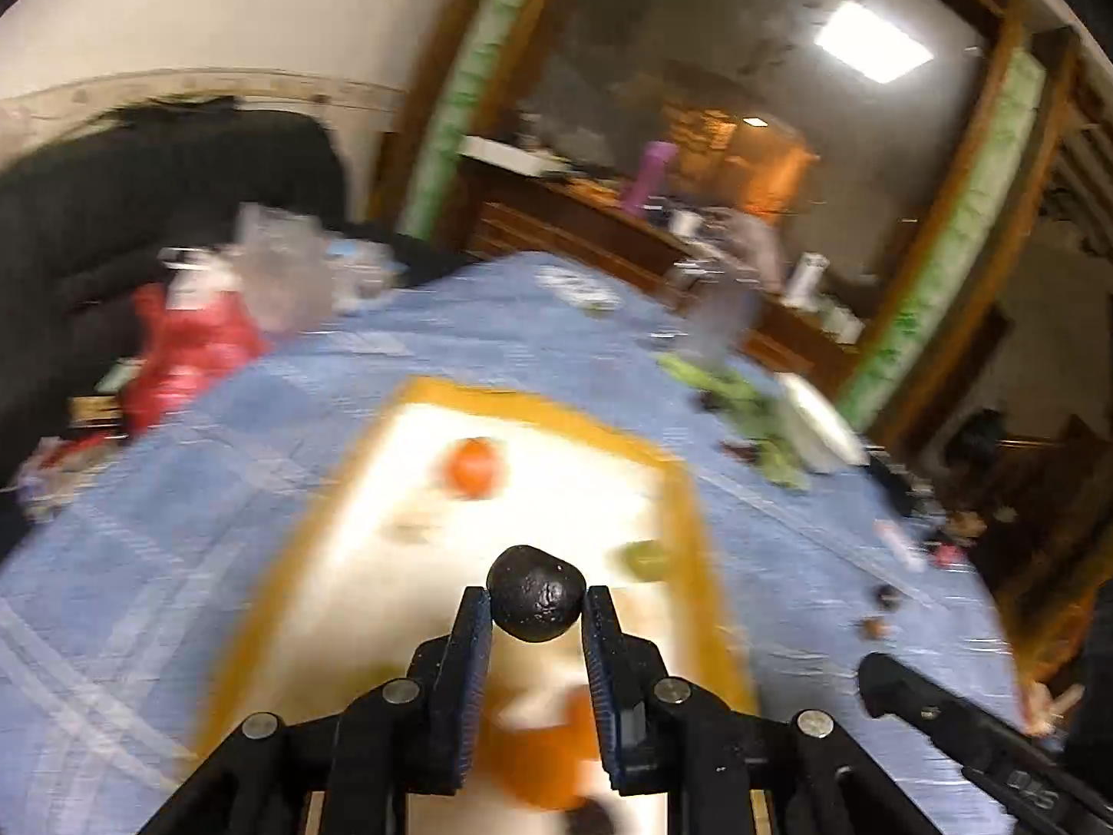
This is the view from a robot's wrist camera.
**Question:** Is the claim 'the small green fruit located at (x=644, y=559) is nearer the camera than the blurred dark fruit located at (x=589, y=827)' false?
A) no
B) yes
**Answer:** B

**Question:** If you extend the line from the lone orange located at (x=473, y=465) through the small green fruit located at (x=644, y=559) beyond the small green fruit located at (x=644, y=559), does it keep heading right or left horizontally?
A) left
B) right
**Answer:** B

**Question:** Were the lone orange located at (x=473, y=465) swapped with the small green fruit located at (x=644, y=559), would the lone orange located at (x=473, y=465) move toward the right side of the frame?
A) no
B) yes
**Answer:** B

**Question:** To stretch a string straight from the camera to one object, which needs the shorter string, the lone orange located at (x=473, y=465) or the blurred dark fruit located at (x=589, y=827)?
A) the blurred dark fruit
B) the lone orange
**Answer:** A

